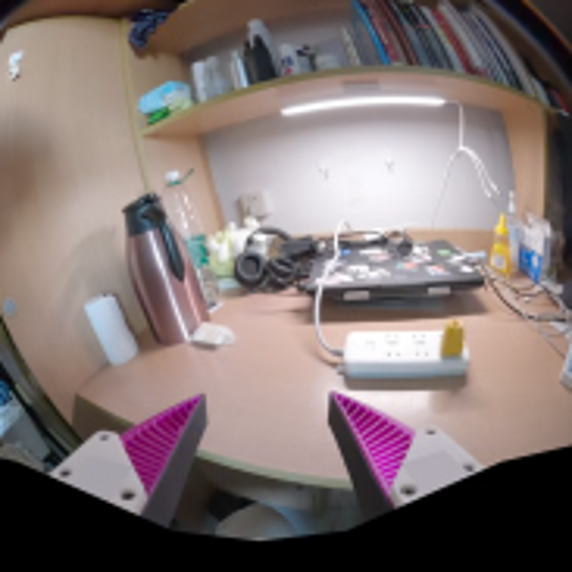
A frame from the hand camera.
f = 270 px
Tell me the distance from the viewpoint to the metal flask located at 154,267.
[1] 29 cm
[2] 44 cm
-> 2
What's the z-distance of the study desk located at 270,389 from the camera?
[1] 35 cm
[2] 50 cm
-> 1
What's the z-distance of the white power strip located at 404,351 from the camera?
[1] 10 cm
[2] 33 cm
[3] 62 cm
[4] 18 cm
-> 2
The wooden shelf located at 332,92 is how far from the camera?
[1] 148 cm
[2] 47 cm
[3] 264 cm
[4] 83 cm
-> 2
